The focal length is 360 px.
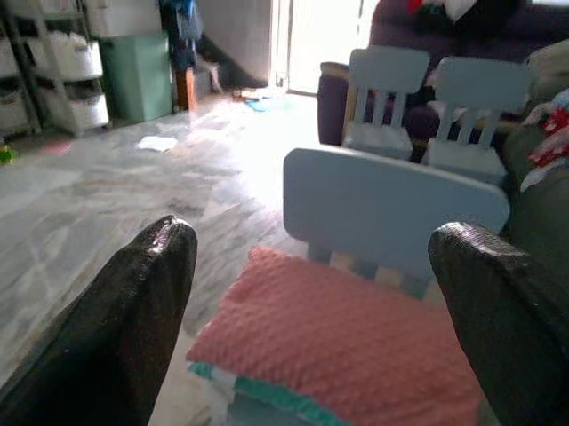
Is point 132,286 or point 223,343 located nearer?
point 132,286

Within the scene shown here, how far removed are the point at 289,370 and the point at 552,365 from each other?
0.50m

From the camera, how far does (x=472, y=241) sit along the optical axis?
0.08 metres

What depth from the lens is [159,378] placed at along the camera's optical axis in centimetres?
7.8

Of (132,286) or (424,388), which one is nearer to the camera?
(132,286)

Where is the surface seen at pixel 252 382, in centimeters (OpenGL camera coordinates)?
(-5.1, -28.4, -57.5)

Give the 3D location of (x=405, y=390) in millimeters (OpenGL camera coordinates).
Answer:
(161, -247, -478)

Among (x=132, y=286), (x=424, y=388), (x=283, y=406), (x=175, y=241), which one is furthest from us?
(x=283, y=406)

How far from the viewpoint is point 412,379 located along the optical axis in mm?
484

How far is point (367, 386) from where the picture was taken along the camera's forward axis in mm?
482

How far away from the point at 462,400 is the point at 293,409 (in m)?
0.25

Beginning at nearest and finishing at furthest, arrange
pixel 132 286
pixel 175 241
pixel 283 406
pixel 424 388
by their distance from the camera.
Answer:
pixel 132 286 → pixel 175 241 → pixel 424 388 → pixel 283 406

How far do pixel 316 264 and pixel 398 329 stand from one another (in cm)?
18.5

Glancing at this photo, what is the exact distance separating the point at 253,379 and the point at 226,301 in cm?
13.8

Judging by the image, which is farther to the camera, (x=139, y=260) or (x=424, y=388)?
(x=424, y=388)

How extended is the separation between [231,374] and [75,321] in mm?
553

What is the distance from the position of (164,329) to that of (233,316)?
53.2 centimetres

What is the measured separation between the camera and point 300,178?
65.5 centimetres

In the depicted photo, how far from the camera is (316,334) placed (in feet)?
1.73

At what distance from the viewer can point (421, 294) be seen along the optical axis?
65.0 cm

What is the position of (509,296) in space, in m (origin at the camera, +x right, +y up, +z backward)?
(0.043, -0.017, -0.068)

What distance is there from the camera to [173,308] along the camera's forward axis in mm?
84

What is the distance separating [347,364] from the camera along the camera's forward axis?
1.622 ft
